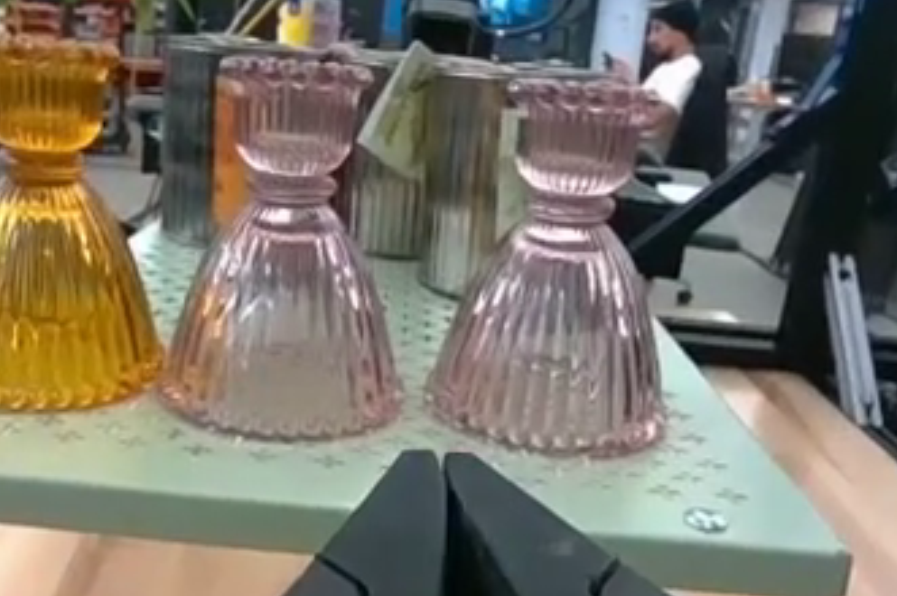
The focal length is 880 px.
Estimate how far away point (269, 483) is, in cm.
21.1
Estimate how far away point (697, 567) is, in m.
0.20
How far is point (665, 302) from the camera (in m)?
0.80
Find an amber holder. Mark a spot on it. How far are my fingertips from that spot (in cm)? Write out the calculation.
Where the fingertips would meet: pixel (446, 487), depth ≈ 11.0 cm
Amber holder: pixel (39, 234), depth ≈ 23.1 cm
Forward = object depth - fingertip depth = 23.1 - 11.0 = 12.1 cm
Right of the fingertips ≈ -9.6 cm
Down from the fingertips ≈ -4.5 cm
Distance = √(forward² + right² + down²) = √(12.1² + (-9.6)² + (-4.5)²) = 16.1 cm
